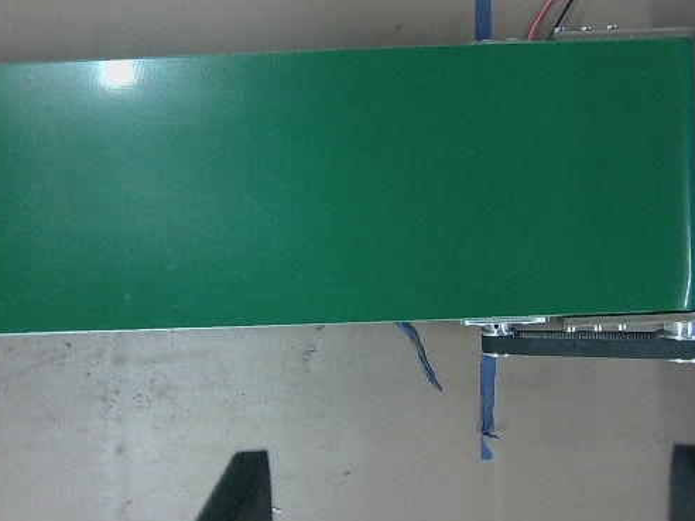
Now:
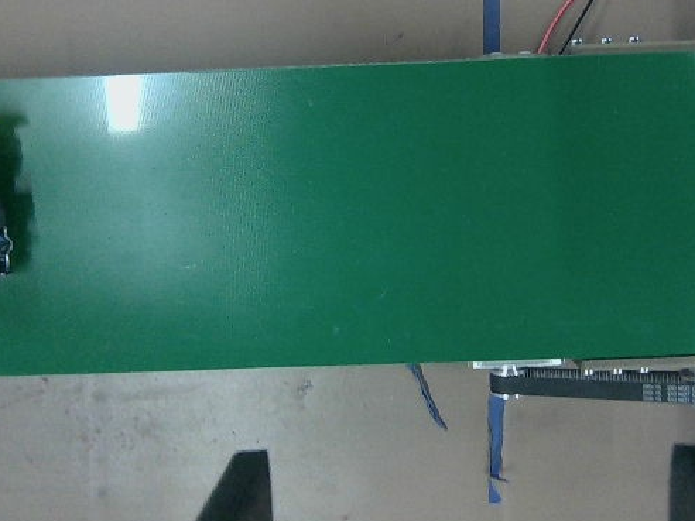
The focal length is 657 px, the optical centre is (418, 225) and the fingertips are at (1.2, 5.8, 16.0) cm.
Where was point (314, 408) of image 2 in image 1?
[318, 371]
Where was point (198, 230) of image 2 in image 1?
[206, 200]
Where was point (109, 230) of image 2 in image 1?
[121, 201]
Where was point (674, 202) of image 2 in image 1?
[649, 175]
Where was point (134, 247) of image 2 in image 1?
[144, 216]
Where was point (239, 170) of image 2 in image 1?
[245, 145]
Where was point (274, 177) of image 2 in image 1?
[279, 151]
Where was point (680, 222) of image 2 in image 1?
[654, 192]
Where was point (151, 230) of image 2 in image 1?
[160, 200]
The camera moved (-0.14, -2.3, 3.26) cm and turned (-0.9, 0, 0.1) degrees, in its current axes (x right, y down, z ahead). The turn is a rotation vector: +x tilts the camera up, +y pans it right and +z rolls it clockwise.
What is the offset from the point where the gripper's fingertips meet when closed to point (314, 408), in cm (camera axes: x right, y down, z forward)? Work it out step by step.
In image 1: (318, 371)
Lens distortion: small
Corrected for the turn = (318, 371) rotated by (0.9, 0, -0.1) degrees = (319, 360)
Parallax in y = 360 - 408 = -48 px
Pixels from centre = 360 - 225 = 135 px
Depth = (focal length * move down - pixels from centre * move ahead) / parallax = (657 * (-2.3) - 135 * 3.26) / (-48) = (-1511.1 - 440.1) / (-48) = -1951.2 / (-48) = 40.6 cm
Right of the camera = (x - centre x) * depth / focal length = (314 - 418) * 40.6 / 657 = -6.4 cm
Down from the camera = (y - centre y) * depth / focal length = (408 - 225) * 40.6 / 657 = 11.3 cm
Offset = (right, down, depth) - fingertips = (-6.4, 11.3, 40.6) - (1.2, 5.8, 16.0) = (-7.6, 5.5, 24.6) cm
Between the fingers? no
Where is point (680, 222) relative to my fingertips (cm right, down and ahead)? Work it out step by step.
In image 1: (654, 192)
Lens distortion: small
Corrected for the turn = (654, 192) rotated by (0.9, 0, -0.1) degrees = (654, 181)
Parallax in y = 181 - 222 = -41 px
Pixels from centre = 181 - 225 = -44 px
Depth = (focal length * move down - pixels from centre * move ahead) / parallax = (657 * (-2.3) - (-44) * 3.26) / (-41) = (-1511.1 - (-143.44)) / (-41) = -1367.66 / (-41) = 33.4 cm
Right of the camera = (x - centre x) * depth / focal length = (680 - 418) * 33.4 / 657 = 13.3 cm
Down from the camera = (y - centre y) * depth / focal length = (222 - 225) * 33.4 / 657 = -0.2 cm
Offset = (right, down, depth) - fingertips = (13.3, -0.2, 33.4) - (1.2, 5.8, 16.0) = (12.1, -6.0, 17.4) cm
Between the fingers? no
